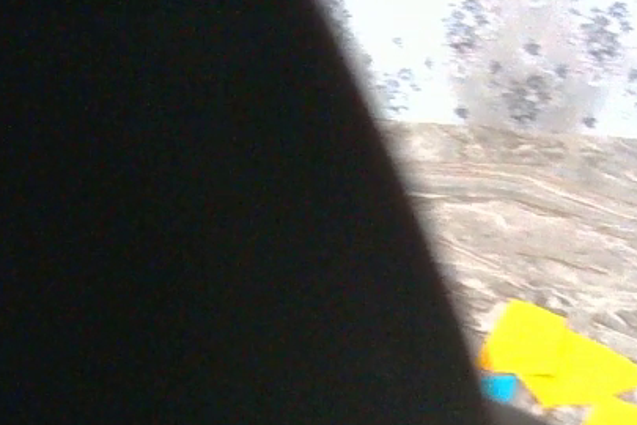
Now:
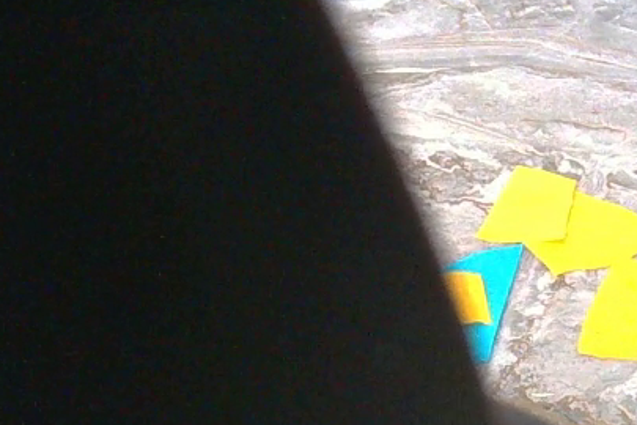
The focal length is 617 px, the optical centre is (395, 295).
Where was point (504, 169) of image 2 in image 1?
[499, 300]
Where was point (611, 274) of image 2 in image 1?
[594, 411]
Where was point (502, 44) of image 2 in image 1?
[498, 178]
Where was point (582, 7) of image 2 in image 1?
[571, 150]
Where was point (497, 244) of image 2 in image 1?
[492, 373]
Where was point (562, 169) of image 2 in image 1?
[551, 305]
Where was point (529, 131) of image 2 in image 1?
[522, 265]
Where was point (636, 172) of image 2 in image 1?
[617, 314]
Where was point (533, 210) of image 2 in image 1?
[526, 342]
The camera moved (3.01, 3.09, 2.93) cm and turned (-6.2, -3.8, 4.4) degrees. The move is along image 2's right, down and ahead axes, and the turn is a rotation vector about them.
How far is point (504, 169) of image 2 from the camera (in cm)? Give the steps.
In image 1: (499, 300)
Lens distortion: small
With the camera's turn undone = (499, 300) rotated by (6.2, 3.8, -4.4) degrees = (540, 223)
Disparity in y = 223 - 169 = 54 px
Pixels from centre = 223 - 295 = -72 px
Depth = (focal length · move down - pixels from centre · move ahead) / disparity = (617 · 3.09 - (-72) · 2.93) / 54 = (1906.53 - (-210.96)) / 54 = 2117.49 / 54 = 39.2 cm
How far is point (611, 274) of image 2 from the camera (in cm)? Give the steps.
In image 1: (594, 411)
Lens distortion: small
With the camera's turn undone = (594, 411) rotated by (6.2, 3.8, -4.4) degrees = (643, 328)
Disparity in y = 328 - 274 = 54 px
Pixels from centre = 328 - 295 = 33 px
Depth = (focal length · move down - pixels from centre · move ahead) / disparity = (617 · 3.09 - 33 · 2.93) / 54 = (1906.53 - 96.69) / 54 = 1809.84 / 54 = 33.5 cm
